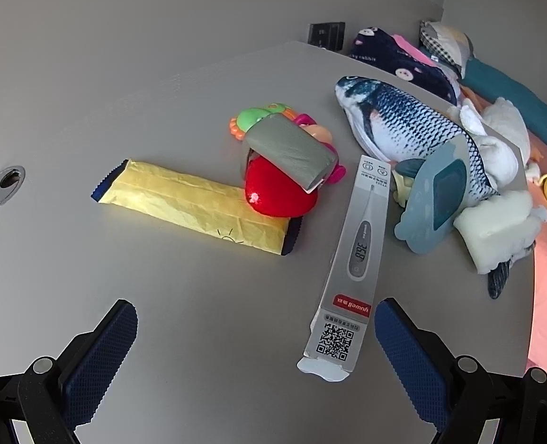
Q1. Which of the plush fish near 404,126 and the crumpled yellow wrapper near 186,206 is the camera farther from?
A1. plush fish

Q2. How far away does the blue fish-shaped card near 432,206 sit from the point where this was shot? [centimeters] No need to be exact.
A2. 18

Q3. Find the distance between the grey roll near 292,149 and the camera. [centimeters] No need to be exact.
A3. 17

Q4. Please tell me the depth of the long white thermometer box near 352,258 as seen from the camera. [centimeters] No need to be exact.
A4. 16

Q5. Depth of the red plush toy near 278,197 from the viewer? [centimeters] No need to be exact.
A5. 17

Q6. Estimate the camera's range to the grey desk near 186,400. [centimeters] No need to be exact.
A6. 12

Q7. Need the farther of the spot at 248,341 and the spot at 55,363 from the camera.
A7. spot at 248,341

